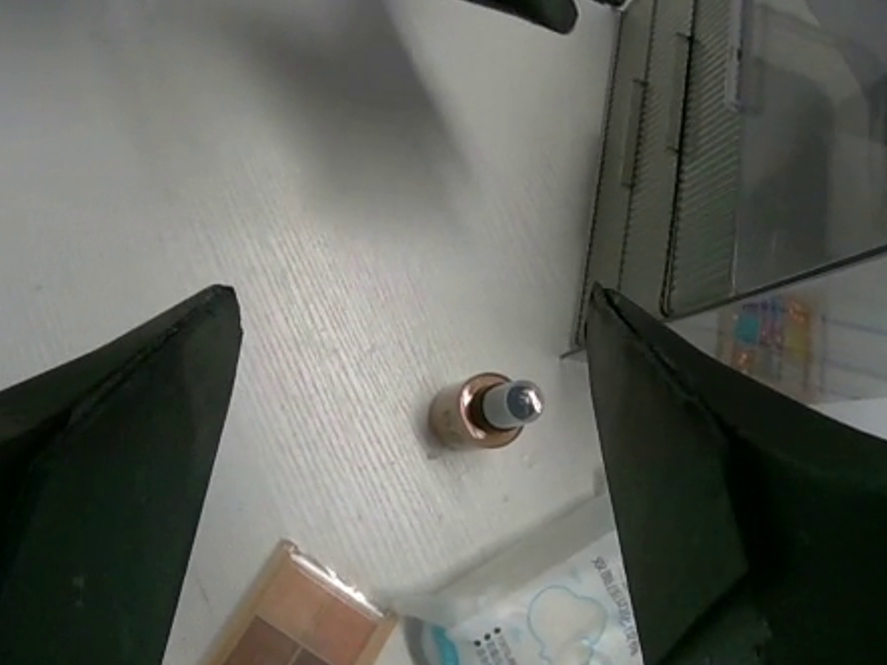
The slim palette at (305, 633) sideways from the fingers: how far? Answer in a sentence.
The side offset from the fingertips to the slim palette at (305, 633) works out to 61 millimeters to the left.
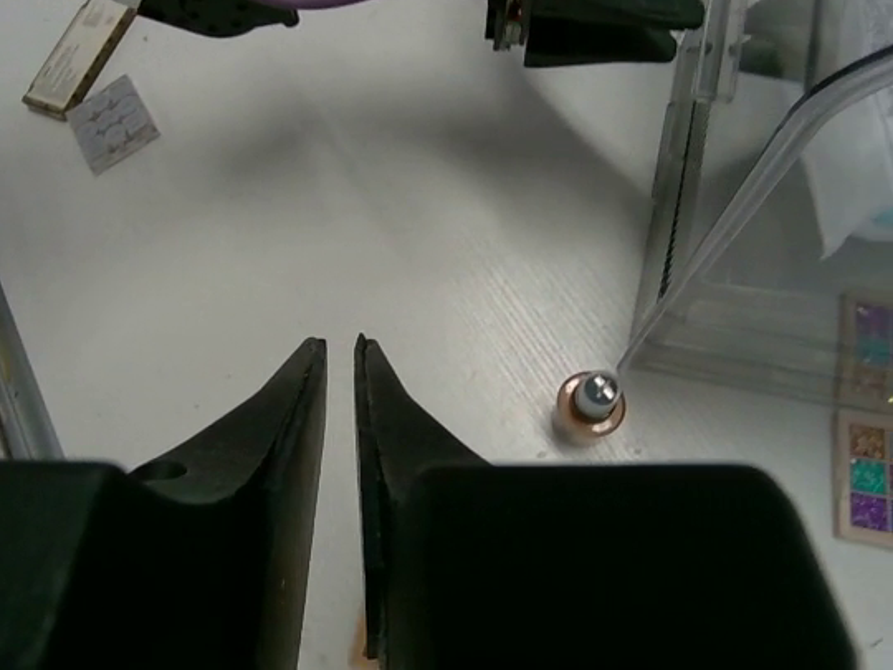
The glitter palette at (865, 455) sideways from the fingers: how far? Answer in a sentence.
The side offset from the fingertips to the glitter palette at (865, 455) works out to 288 millimeters to the right.
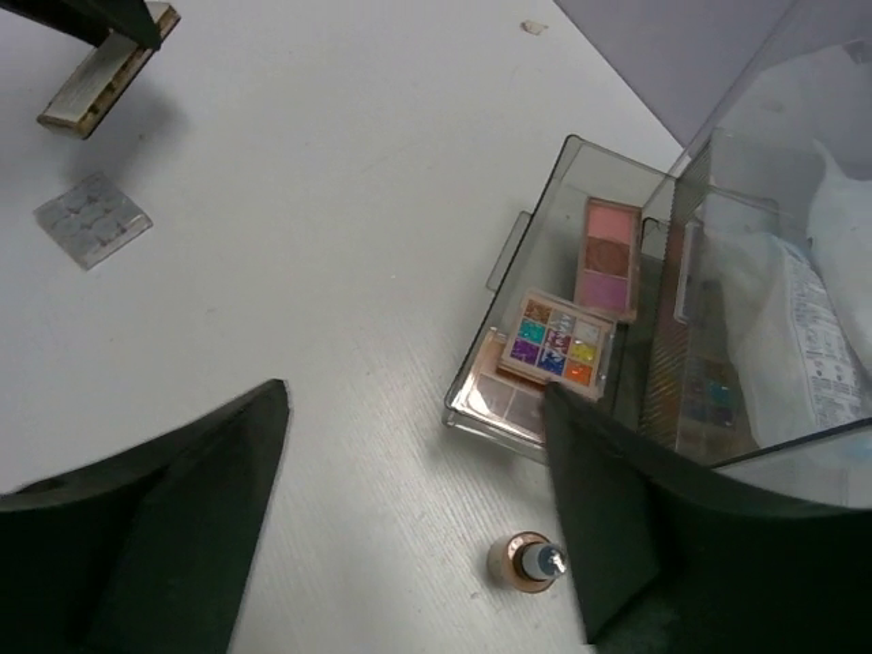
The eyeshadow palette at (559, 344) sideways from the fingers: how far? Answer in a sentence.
The side offset from the fingertips to the eyeshadow palette at (559, 344) works out to 91 millimeters to the right.
